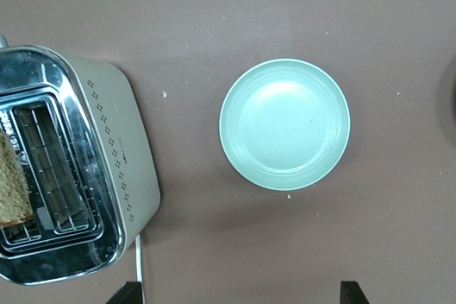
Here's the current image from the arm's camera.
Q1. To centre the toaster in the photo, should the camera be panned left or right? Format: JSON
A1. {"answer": "left"}

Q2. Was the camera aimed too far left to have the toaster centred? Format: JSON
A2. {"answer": "no"}

